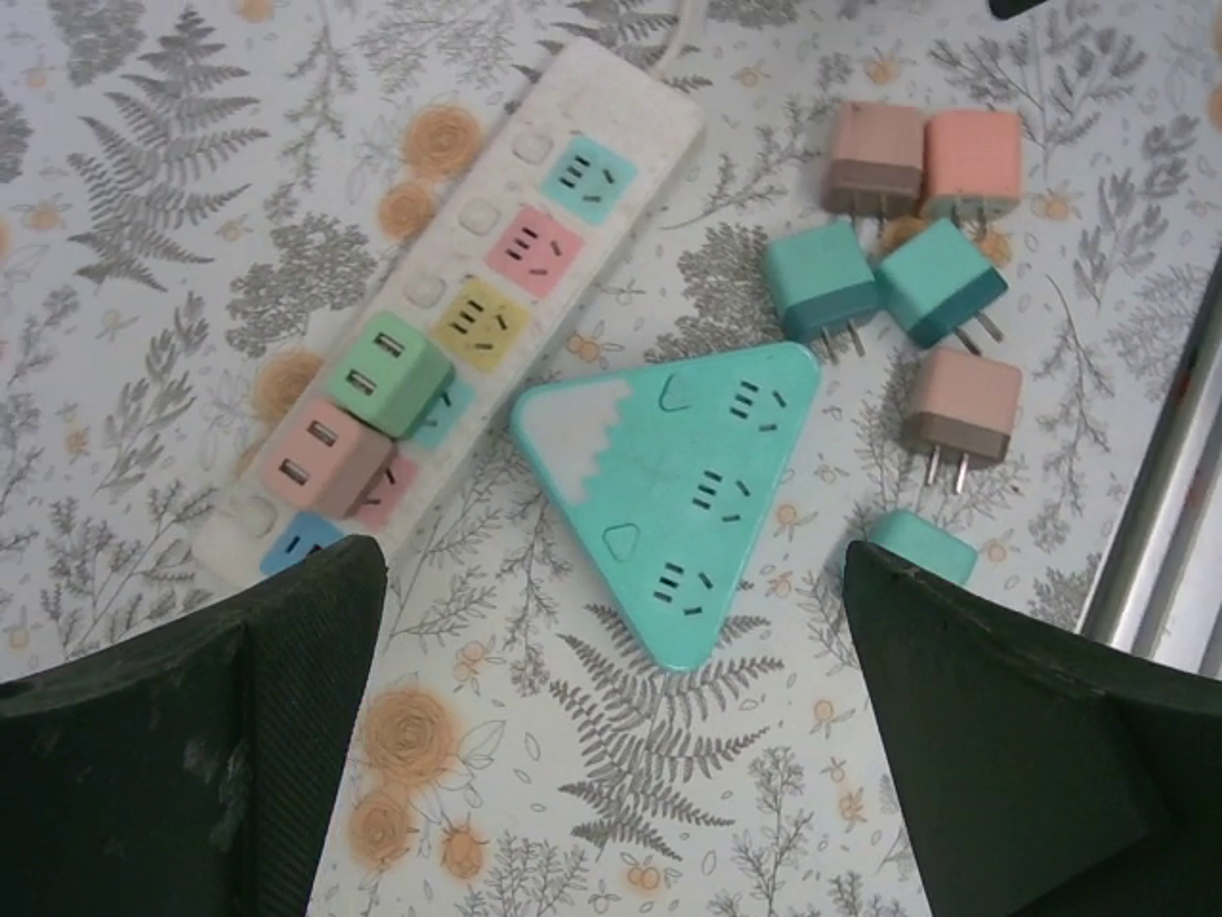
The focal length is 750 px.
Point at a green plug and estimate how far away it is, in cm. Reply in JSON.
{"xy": [388, 373], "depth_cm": 28.6}
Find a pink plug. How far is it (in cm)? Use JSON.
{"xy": [319, 459], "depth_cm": 28.2}
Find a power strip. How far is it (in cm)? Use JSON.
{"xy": [501, 245], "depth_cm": 33.9}
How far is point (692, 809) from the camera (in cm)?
33.1
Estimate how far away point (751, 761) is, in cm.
33.3
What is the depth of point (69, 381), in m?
0.372
